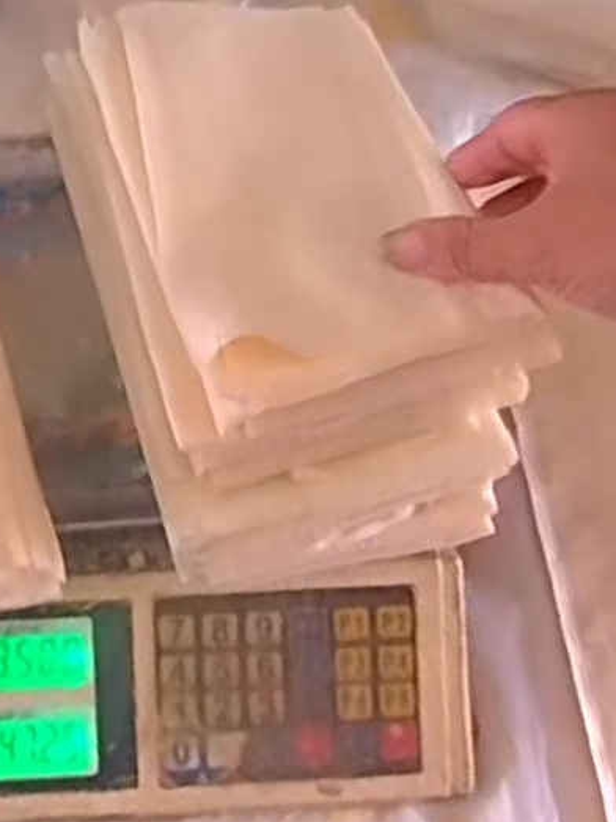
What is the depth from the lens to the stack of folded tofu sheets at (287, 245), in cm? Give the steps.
Edges: (225, 5), (383, 561)
True span across the view ≈ 22.7 cm
Span in pixels = √((383 - 225)² + (561 - 5)²) = 578 px
Focal length ≈ 1160 px
Distance from the camera = focal length · true span / span in pixels = 1160 · 22.7 / 578 = 45.6 cm
